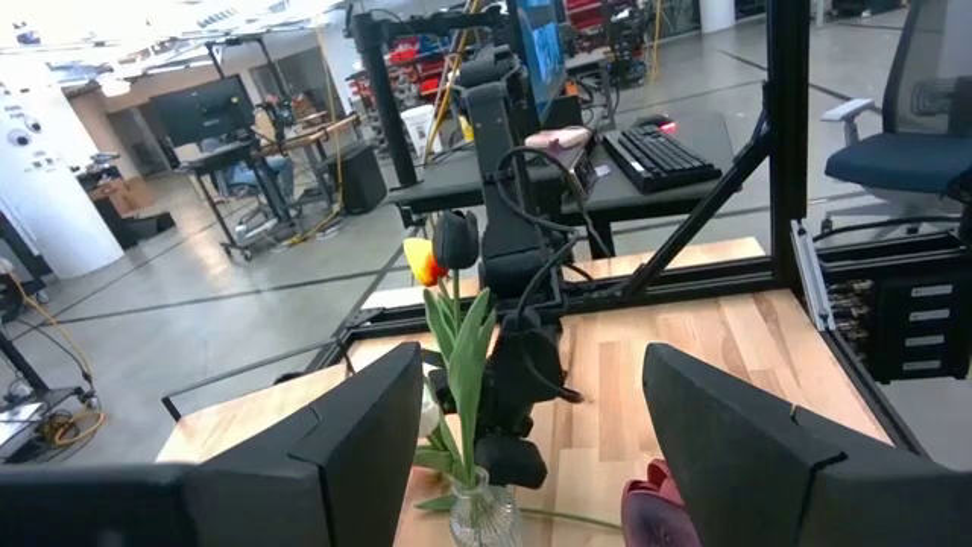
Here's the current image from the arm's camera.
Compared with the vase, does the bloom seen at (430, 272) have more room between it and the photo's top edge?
no

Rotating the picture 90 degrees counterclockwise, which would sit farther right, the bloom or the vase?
the vase

